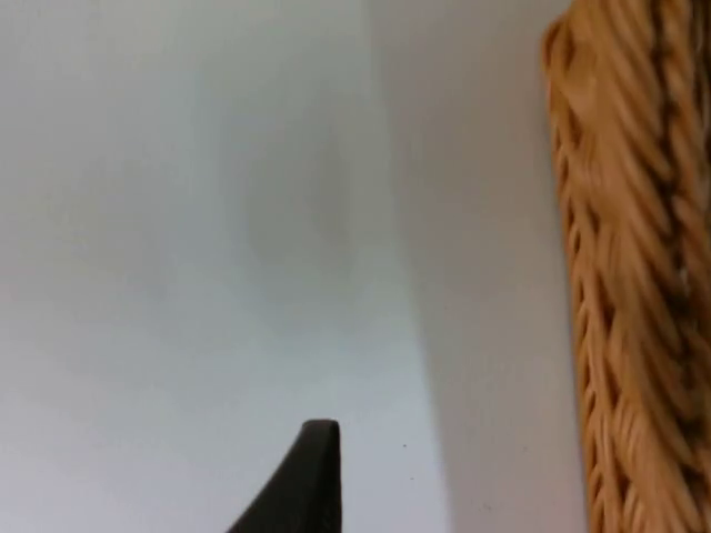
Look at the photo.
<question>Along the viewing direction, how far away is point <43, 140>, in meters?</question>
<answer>Approximately 0.153 meters.</answer>
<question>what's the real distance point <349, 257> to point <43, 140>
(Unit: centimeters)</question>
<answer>Close to 7.5 centimeters.</answer>
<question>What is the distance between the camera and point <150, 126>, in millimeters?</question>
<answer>I'd say 158 millimeters.</answer>
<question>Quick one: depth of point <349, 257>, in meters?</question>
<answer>Its depth is about 0.175 meters.</answer>
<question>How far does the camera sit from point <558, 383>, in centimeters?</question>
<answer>Close to 18.8 centimeters.</answer>
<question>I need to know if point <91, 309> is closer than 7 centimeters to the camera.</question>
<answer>No.</answer>
